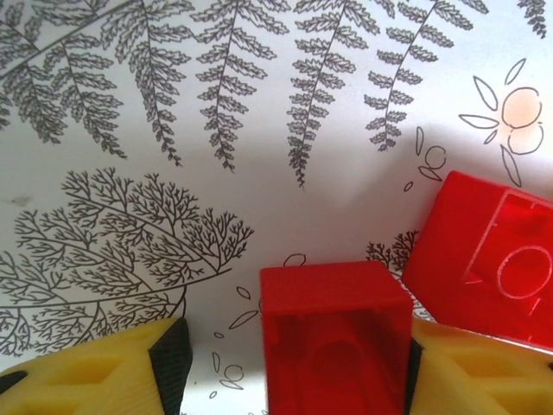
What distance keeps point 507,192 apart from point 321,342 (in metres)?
0.050

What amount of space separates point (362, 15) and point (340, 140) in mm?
28

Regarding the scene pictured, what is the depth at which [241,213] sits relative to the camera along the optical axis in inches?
3.36

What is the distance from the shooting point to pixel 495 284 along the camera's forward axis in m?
0.074

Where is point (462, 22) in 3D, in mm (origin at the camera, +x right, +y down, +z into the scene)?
(43, -43, 78)

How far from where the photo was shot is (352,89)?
0.080 metres

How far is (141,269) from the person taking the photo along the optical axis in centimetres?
8.7

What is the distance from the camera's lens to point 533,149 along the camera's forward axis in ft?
0.288

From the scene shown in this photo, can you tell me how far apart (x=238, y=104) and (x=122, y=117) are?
0.088ft

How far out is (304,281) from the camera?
8.0cm

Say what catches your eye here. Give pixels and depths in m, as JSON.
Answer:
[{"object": "red brick", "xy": [332, 320], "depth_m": 0.068}]

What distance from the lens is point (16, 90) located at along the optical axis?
73mm

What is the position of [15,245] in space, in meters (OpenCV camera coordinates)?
(-0.065, 0.009, 0.083)

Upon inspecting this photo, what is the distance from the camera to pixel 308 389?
7.1 centimetres

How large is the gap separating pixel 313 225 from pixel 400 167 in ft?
0.088
